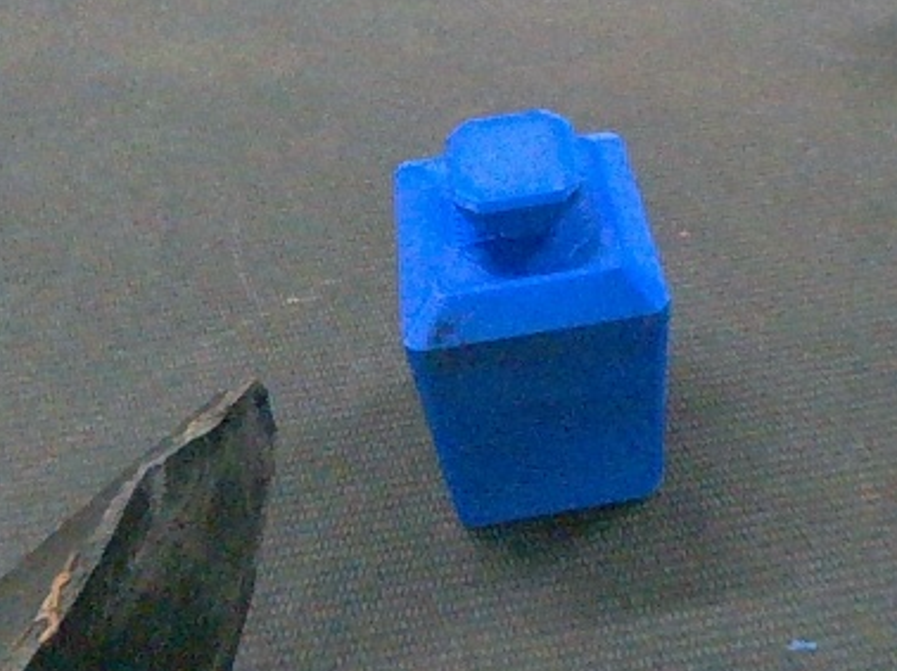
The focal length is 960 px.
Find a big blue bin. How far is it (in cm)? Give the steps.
Pixel: (532, 288)
Opposite edges: (402, 336), (666, 289)
Apparent size = sqrt((666 - 402)^2 + (336 - 289)^2) = 268 px
Real size ≈ 4.5 cm
Depth = focal length * real size / apparent size = 960 * 4.5 / 268 = 16.1 cm
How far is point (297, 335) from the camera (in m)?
0.250
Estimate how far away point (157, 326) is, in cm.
25.6
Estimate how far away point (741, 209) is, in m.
0.272
